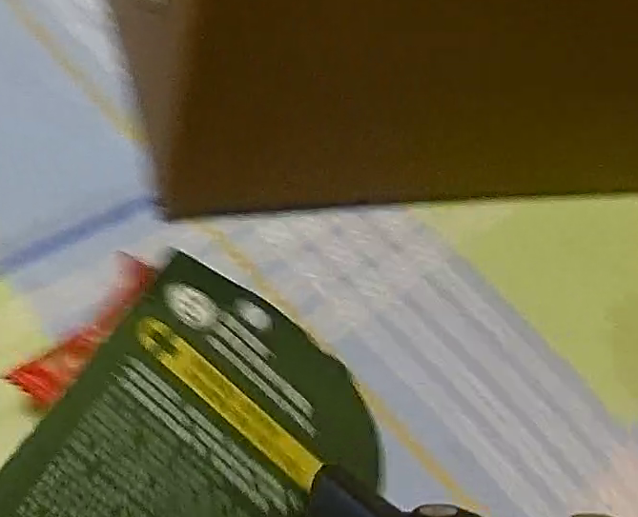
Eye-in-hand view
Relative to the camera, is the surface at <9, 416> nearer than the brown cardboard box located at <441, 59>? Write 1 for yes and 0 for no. 1
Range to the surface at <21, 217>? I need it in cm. Around 21.5cm.
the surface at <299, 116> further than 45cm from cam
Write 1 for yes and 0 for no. 0
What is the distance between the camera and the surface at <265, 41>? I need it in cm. Roughly 18.9cm.
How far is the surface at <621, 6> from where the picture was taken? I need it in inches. I'd estimate 8.8in.
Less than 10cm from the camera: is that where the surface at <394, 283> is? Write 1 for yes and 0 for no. 0
